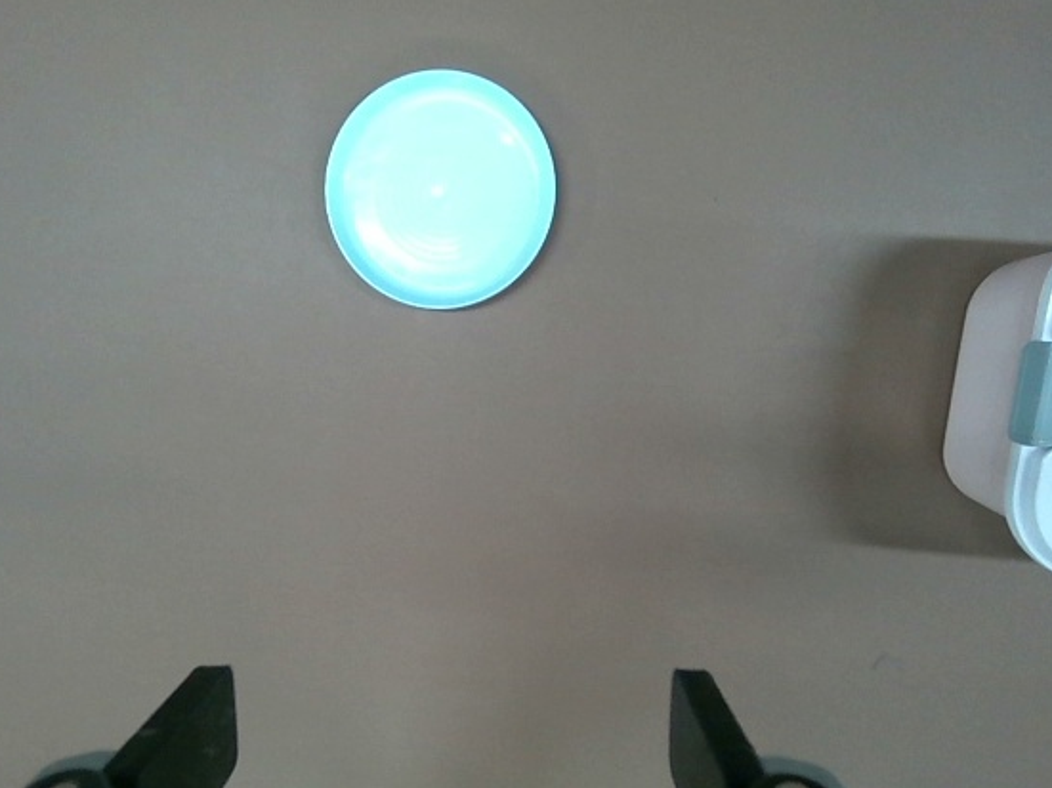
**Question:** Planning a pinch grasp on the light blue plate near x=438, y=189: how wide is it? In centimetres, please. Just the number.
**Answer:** 18.5

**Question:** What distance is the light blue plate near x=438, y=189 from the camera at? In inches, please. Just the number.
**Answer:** 23.5

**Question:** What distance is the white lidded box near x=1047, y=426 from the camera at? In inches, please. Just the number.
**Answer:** 17.8

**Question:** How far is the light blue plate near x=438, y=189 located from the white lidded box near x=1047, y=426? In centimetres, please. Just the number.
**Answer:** 45.6

